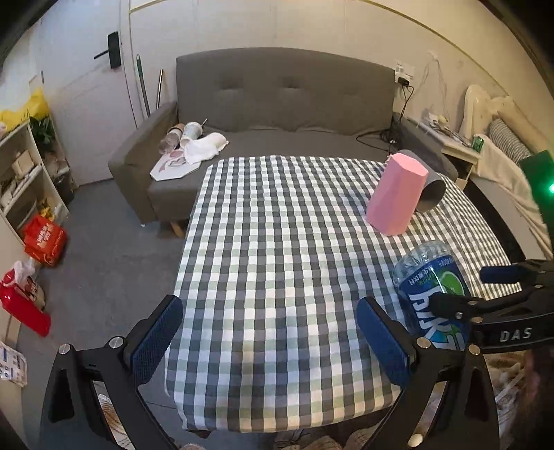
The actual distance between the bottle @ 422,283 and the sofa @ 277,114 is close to 1.018 m.
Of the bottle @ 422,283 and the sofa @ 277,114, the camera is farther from the sofa.
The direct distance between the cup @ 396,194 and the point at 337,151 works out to 0.721 m.
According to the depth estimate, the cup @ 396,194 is 0.214 m from the camera.
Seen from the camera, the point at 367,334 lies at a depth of 0.090 m.
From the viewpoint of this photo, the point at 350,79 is 0.795 m away.
